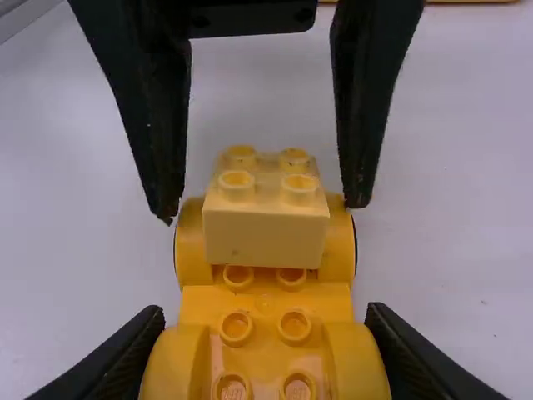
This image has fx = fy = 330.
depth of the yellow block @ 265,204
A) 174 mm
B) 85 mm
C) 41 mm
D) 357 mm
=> B
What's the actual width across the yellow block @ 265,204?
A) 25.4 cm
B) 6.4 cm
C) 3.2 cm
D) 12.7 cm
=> C
